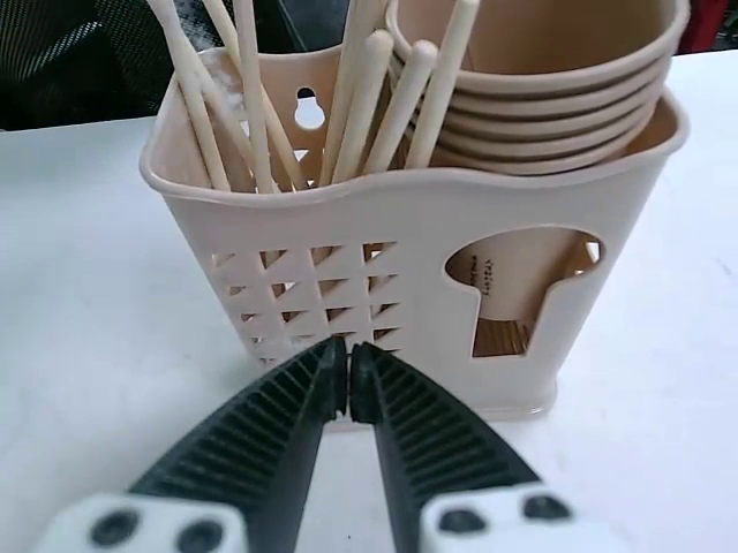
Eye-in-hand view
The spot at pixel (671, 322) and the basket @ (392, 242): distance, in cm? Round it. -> roughly 22 cm
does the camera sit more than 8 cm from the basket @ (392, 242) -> yes
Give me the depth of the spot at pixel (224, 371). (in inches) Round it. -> roughly 11 in
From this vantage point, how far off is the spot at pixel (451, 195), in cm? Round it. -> roughly 14 cm
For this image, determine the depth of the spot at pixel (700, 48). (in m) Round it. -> roughly 1.52 m
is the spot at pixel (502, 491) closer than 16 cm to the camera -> yes
